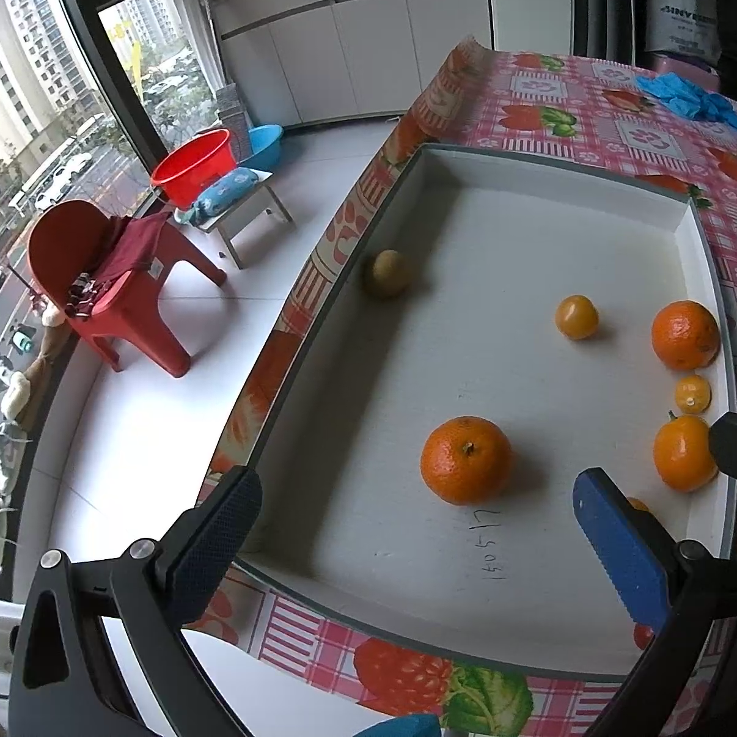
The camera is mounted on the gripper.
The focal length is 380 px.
### please estimate depth for the pale round fruit at pixel (386,272)
A. 0.448 meters
B. 0.977 meters
C. 0.206 meters
C

### From this photo, how wide is the pale round fruit at pixel (386,272)?
A. 0.027 meters
B. 0.014 meters
C. 0.007 meters
A

### For this photo, is the white tray or the red bucket closer to the camera?
A. the white tray
B. the red bucket
A

